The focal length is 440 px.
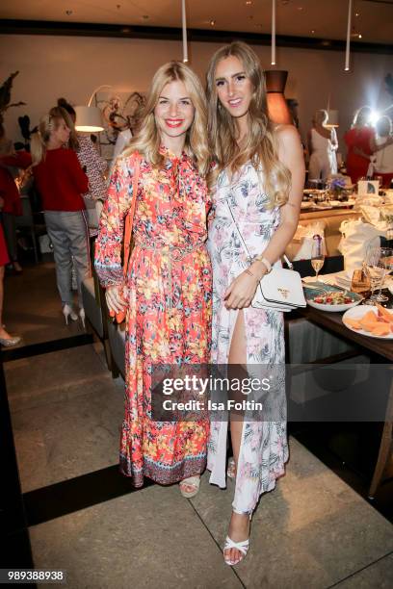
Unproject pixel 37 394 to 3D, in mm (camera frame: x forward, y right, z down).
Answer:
(2973, -1084, 678)

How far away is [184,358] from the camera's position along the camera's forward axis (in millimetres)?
1788

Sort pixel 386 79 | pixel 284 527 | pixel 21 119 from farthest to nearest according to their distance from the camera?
pixel 386 79 → pixel 21 119 → pixel 284 527

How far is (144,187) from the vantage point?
5.21 feet

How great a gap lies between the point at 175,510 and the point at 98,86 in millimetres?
7678

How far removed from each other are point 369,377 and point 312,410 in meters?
0.55

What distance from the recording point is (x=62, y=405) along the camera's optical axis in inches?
111

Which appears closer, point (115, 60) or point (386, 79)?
point (115, 60)

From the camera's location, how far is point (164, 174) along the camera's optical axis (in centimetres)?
160

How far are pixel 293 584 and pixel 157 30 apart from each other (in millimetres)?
8638

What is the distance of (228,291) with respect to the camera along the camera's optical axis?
62.7 inches

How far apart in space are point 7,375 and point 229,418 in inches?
81.4

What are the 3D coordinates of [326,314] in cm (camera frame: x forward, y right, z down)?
(195, 58, 9)

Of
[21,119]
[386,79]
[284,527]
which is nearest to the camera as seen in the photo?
[284,527]

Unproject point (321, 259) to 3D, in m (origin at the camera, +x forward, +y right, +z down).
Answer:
(2.25, 0.64, -0.18)

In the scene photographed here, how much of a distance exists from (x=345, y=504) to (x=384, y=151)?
527 cm

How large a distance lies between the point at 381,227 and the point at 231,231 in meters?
1.70

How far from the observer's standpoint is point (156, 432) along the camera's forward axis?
183 cm

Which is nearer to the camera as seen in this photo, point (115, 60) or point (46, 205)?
point (46, 205)

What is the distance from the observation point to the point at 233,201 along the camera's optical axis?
5.39 feet

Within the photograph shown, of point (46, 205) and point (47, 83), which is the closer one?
point (46, 205)

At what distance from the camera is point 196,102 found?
5.29 feet

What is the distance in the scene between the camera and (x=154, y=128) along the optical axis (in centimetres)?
162
